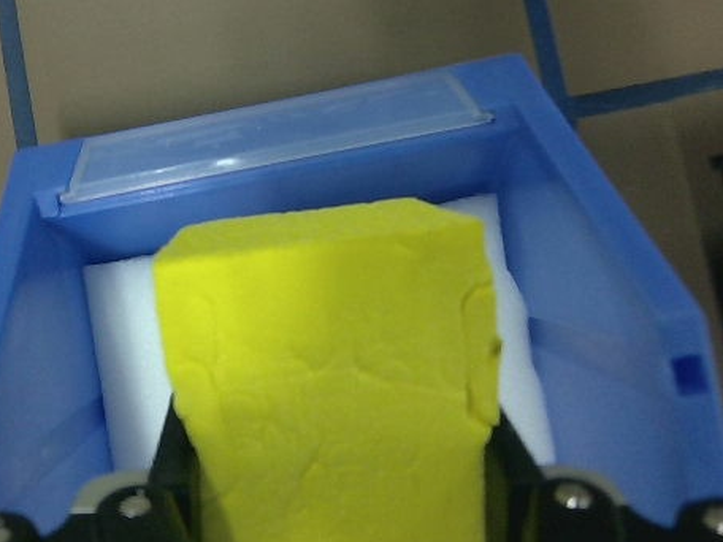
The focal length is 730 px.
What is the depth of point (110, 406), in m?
0.289
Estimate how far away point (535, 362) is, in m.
0.287
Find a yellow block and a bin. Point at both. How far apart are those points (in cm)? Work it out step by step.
Yellow block: at (333, 346), depth ~ 12.9 cm
Bin: at (619, 332), depth ~ 20.7 cm
Offset in the image plane ~ 8.8 cm
Depth offset = 20.7 - 12.9 = 7.8 cm
Straight-line distance = sqrt(offset in the image plane**2 + depth offset**2) = sqrt(8.8**2 + 7.8**2) = 11.8 cm
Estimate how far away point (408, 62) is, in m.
0.328
